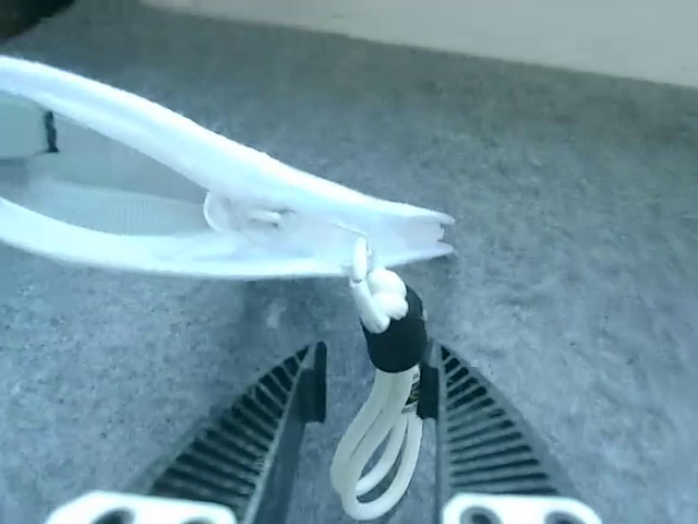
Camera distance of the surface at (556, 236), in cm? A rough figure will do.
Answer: 26 cm
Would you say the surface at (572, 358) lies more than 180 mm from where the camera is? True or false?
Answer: True
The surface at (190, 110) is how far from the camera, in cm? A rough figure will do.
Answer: 38 cm
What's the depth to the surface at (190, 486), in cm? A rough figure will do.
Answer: 8 cm
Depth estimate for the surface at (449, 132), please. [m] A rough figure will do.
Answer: 0.33 m
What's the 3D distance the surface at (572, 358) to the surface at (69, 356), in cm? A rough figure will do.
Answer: 25 cm
